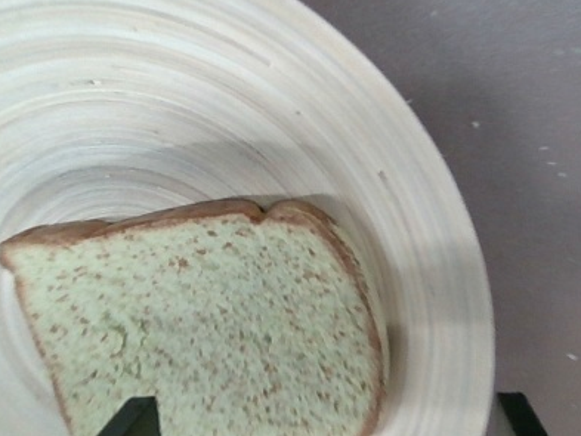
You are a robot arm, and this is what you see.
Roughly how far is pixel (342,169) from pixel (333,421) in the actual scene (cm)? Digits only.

10.1

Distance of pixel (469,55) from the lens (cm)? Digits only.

20.7

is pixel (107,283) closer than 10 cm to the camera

no

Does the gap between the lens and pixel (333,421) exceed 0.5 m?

no

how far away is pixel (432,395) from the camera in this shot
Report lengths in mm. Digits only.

218

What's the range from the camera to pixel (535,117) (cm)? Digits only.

20.7

